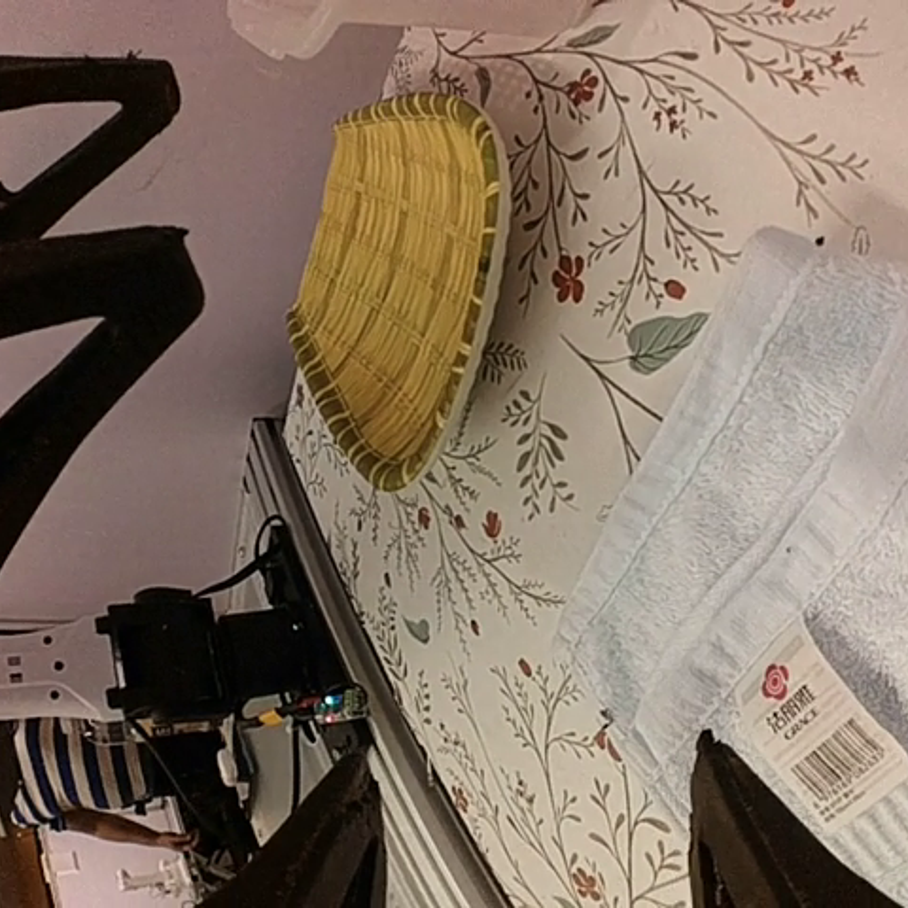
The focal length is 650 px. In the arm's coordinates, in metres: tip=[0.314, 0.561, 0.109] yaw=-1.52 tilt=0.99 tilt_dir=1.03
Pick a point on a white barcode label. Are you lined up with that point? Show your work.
White barcode label: at (808, 723)
Spot straight below the gripper: (795, 663)
Error right in the image ≈ 0.006 m
Error up in the image ≈ -0.014 m
Image right, in the arm's axes = (cos(yaw), sin(yaw)) = (cos(-1.52), sin(-1.52)) = (0.051, -0.999)
Image up, in the arm's axes = (-sin(yaw), cos(yaw)) = (0.999, 0.051)
Move = error right · image right + error up · image up = 0.006 · (0.051, -0.999) + (-0.014) · (0.999, 0.051) = (-0.014, -0.007) m
New position = tip + move = (0.314, 0.561) + (-0.014, -0.007) = (0.300, 0.554) m
Length of the move = √((-0.014)² + (-0.007)²) = 0.016 m
Lined up (within 0.02 m)? 0.016 < 0.02, so yes
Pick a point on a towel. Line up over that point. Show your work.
Towel: at (884, 473)
Spot straight below the gripper: (795, 663)
Error right in the image ≈ 0.022 m
Error up in the image ≈ 0.047 m
Image right, in the arm's axes = (cos(yaw), sin(yaw)) = (cos(-1.52), sin(-1.52)) = (0.051, -0.999)
Image up, in the arm's axes = (-sin(yaw), cos(yaw)) = (0.999, 0.051)
Move = error right · image right + error up · image up = 0.022 · (0.051, -0.999) + 0.047 · (0.999, 0.051) = (0.048, -0.020) m
New position = tip + move = (0.314, 0.561) + (0.048, -0.020) = (0.362, 0.541) m
Length of the move = √(0.048² + (-0.020)²) = 0.052 m
Lined up already (within 0.02 m)? 0.052 ≥ 0.02, so no
